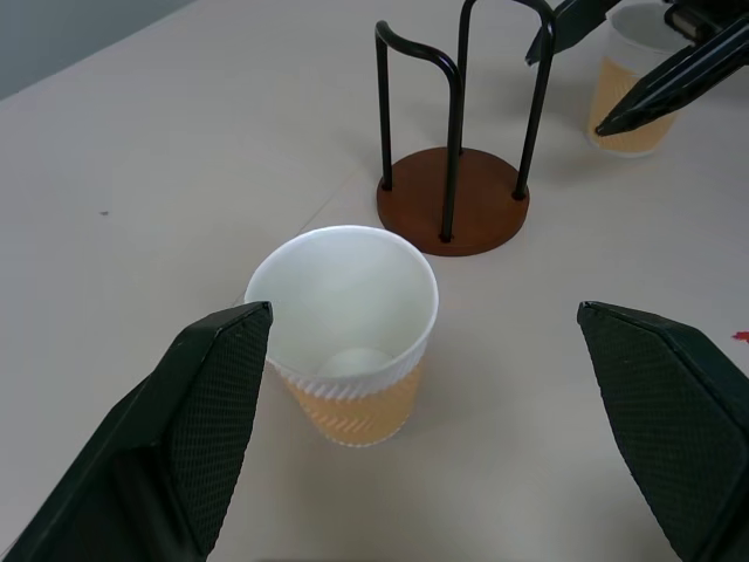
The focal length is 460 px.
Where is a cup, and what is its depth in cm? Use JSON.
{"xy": [345, 340], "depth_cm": 24.1}
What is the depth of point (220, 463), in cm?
7.3
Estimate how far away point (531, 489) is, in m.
0.206
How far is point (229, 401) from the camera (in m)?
0.078
